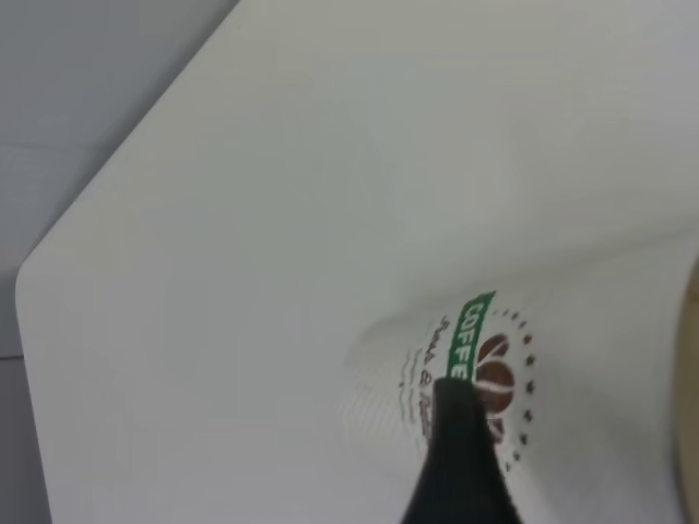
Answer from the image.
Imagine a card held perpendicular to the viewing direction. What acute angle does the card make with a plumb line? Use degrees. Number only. 47
